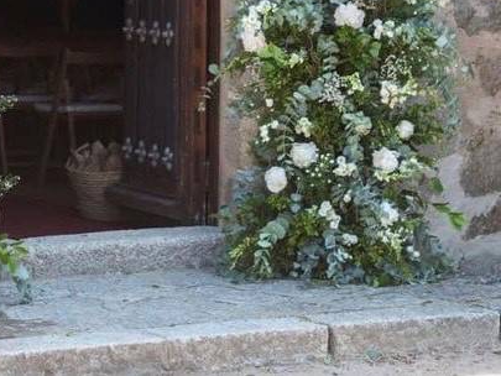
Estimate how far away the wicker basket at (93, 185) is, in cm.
1253.4
